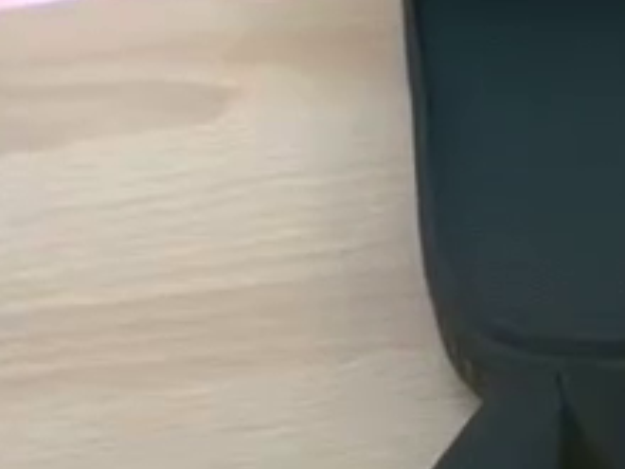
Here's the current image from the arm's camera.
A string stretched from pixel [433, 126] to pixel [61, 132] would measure 4.8in.
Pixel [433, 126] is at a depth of 8.2in.
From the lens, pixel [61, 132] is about 11.0in away.
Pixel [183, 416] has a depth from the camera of 8.5in.
